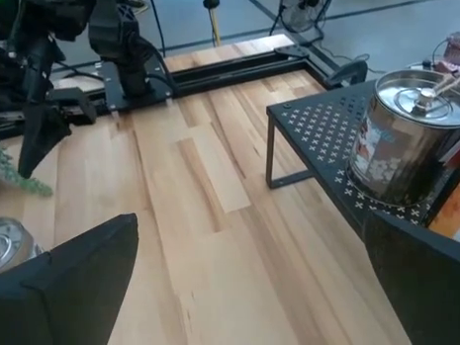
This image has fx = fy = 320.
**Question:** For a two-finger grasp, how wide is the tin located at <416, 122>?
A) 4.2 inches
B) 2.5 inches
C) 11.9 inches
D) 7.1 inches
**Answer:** B

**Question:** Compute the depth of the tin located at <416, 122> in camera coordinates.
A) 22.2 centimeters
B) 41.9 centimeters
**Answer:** A

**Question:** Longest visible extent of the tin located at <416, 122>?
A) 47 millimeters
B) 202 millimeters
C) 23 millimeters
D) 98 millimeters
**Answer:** D

